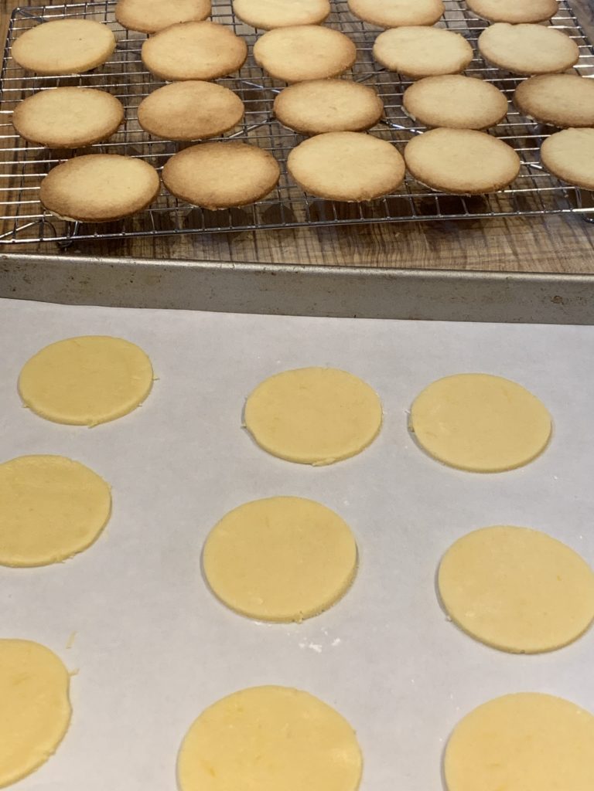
camera to the baked cookie located at (346, 166) distance pls
[a] 76.5 centimeters
[b] 22.5 centimeters
[c] 41.5 centimeters
a
camera to the pale yellow dough located at (281, 558) distance pls
[a] 28.6 centimeters
[b] 58.9 centimeters
[c] 13.9 centimeters
[d] 6.7 centimeters
b
camera to the spot at (401, 252) distance pls
[a] 75.0 centimeters
[b] 142.0 centimeters
a
camera to the spot at (423, 230) distance pls
[a] 151.4 centimeters
[b] 595.4 centimeters
[c] 300.2 centimeters
[d] 76.3 centimeters
d
camera to the spot at (163, 560) distance pls
[a] 58.8 centimeters
[b] 19.2 centimeters
[c] 33.6 centimeters
[d] 10.9 centimeters
a
